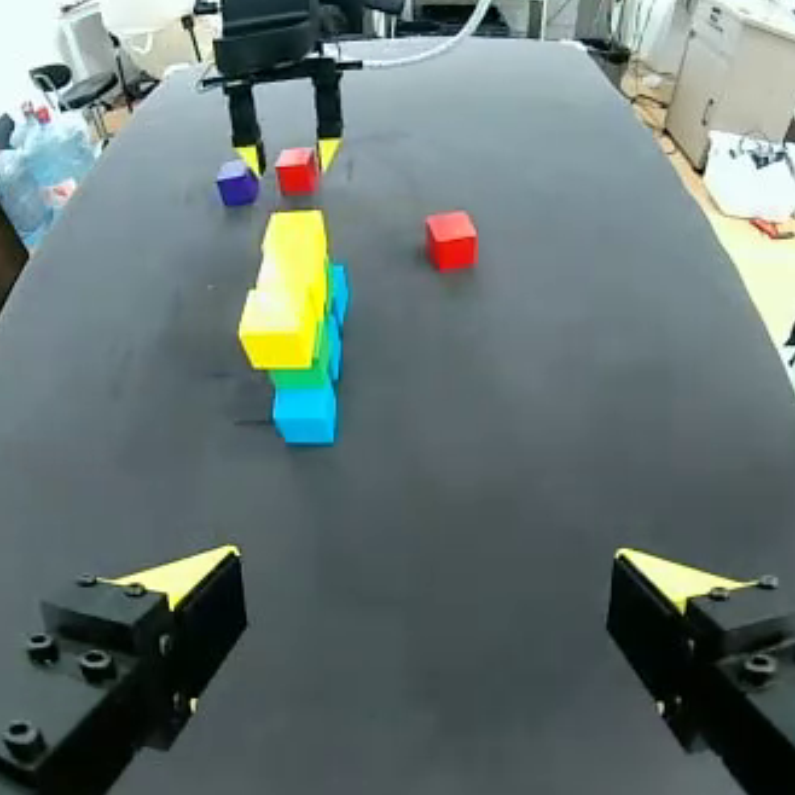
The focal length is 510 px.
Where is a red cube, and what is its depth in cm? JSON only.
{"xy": [453, 233], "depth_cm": 36.0}
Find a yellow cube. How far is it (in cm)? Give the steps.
Location: (274, 325)
Edge pixels: (274, 367), (282, 290)
Size in pixels = sqrt((282 - 274)^2 + (367 - 290)^2) = 77 px
True size ≈ 3.9 cm
Depth = focal length * true size / size in pixels = 510 * 3.9 / 77 = 25.8 cm
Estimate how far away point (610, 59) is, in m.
1.99
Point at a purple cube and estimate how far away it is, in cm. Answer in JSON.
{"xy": [238, 180], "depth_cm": 41.1}
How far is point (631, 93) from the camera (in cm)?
215.5
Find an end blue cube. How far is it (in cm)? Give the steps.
Location: (300, 409)
Edge pixels: (274, 415), (334, 415)
Size in pixels = 334 - 274 = 60 px
True size ≈ 3.4 cm
Depth = focal length * true size / size in pixels = 510 * 3.4 / 60 = 28.9 cm
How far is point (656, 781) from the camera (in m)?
0.18
